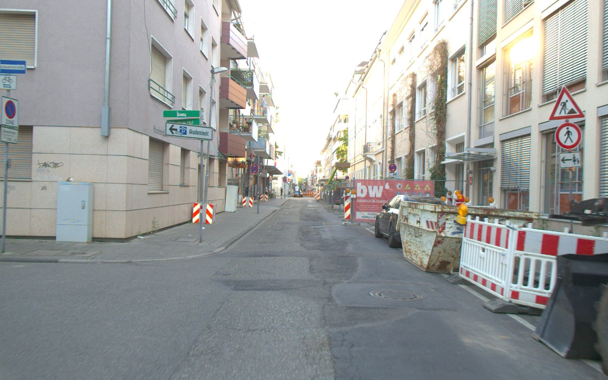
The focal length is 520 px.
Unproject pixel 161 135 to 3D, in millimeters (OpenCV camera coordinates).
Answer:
(-4439, -1609, 16267)

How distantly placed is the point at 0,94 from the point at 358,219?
14.3 metres

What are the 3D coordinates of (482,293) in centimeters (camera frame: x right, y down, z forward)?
(274, 152, 802)

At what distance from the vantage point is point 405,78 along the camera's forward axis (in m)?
33.8

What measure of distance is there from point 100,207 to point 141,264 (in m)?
3.44

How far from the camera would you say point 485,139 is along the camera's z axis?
20.3m

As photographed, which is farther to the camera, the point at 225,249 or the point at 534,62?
the point at 534,62

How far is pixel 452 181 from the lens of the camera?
25.9m

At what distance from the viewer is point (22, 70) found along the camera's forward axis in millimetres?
11258

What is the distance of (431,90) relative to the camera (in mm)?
29517

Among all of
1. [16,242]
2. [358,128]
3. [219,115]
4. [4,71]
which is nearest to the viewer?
[4,71]

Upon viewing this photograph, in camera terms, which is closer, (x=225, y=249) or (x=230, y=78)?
(x=225, y=249)

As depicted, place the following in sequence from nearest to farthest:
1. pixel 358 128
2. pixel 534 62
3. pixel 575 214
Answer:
pixel 575 214
pixel 534 62
pixel 358 128

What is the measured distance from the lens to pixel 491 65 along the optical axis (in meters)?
21.7

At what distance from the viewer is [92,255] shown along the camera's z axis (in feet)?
37.3

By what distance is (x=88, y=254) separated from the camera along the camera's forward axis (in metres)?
11.6

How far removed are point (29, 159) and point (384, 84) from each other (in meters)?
36.2

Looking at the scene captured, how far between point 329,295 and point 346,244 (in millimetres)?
7011

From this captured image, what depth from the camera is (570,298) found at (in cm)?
499

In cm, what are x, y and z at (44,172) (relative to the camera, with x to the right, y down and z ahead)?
(-659, -42, 1330)

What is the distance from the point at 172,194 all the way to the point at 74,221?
5163 mm

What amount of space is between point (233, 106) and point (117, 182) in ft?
58.4

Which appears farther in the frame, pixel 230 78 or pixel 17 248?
pixel 230 78
